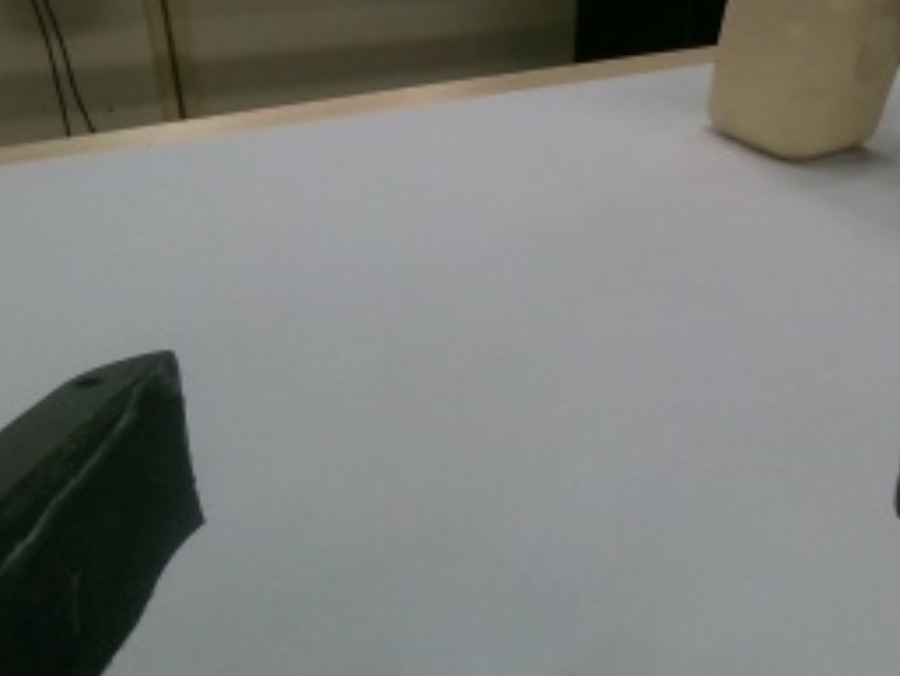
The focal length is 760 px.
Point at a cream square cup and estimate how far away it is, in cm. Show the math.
Position in the image: (821, 5)
Endpoints: (721, 25), (899, 65)
Size in pixels = √((899 - 721)² + (65 - 25)²) = 182 px
Actual size ≈ 9.9 cm
Depth = focal length × actual size / size in pixels = 760 × 9.9 / 182 = 41.3 cm
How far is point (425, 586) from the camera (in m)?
0.187
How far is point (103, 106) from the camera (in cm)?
136.8
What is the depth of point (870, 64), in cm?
40.8
